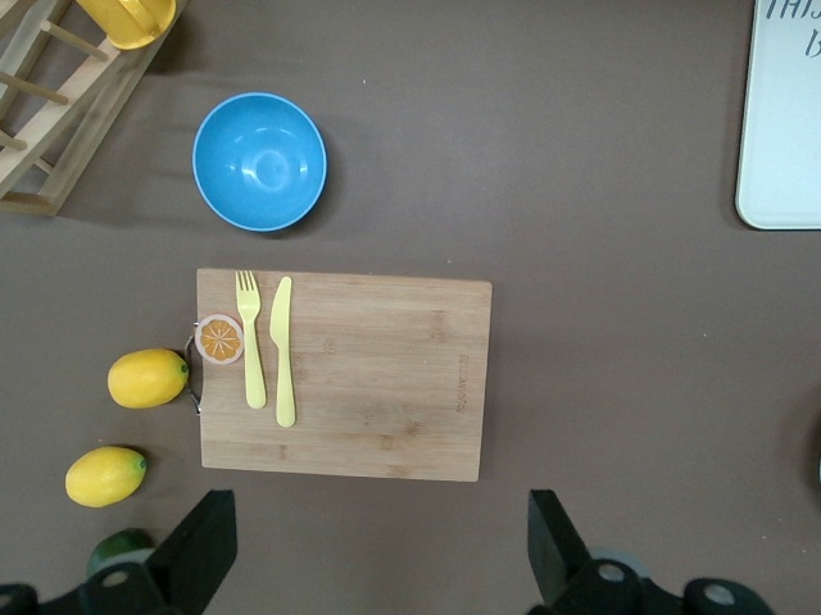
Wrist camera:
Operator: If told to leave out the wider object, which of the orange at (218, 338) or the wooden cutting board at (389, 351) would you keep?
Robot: The orange
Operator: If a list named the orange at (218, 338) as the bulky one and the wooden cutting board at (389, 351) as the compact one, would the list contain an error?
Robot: Yes
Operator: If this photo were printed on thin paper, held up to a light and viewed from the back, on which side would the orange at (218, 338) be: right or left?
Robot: Right
